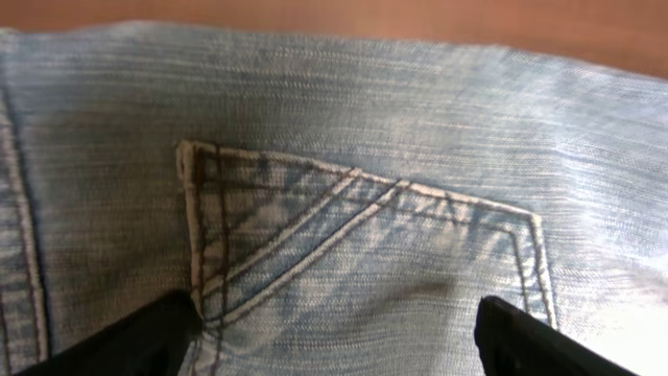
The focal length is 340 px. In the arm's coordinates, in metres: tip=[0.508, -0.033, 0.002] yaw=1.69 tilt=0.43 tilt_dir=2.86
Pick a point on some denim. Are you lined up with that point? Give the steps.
Denim: at (436, 173)
Where the gripper would land: (325, 293)
Gap right in the picture ≈ 0.036 m
Gap up in the picture ≈ 0.038 m
Picture right, in the arm's axes = (cos(yaw), sin(yaw)) = (cos(1.69), sin(1.69)) = (-0.119, 0.993)
Picture up, in the arm's axes = (-sin(yaw), cos(yaw)) = (-0.993, -0.119)
Move = gap right × picture right + gap up × picture up = 0.036 × (-0.119, 0.993) + 0.038 × (-0.993, -0.119) = (-0.042, 0.031) m
New position = tip + move = (0.508, -0.033) + (-0.042, 0.031) = (0.466, -0.002) m
Distance to move = √((-0.042)² + 0.031²) = 0.052 m
Lined up (within 0.02 m)? 0.052 ≥ 0.02, so no
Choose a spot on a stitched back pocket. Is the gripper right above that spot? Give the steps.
Stitched back pocket: at (351, 259)
Where the gripper would land: (325, 293)
Gap right in the picture ≈ 0.007 m
Gap up in the picture ≈ 0.010 m
Picture right, in the arm's axes = (cos(yaw), sin(yaw)) = (cos(1.69), sin(1.69)) = (-0.119, 0.993)
Picture up, in the arm's axes = (-sin(yaw), cos(yaw)) = (-0.993, -0.119)
Move = gap right × picture right + gap up × picture up = 0.007 × (-0.119, 0.993) + 0.010 × (-0.993, -0.119) = (-0.011, 0.006) m
New position = tip + move = (0.508, -0.033) + (-0.011, 0.006) = (0.497, -0.027) m
Distance to move = √((-0.011)² + 0.006²) = 0.013 m
Lined up (within 0.02 m)? 0.013 < 0.02, so yes
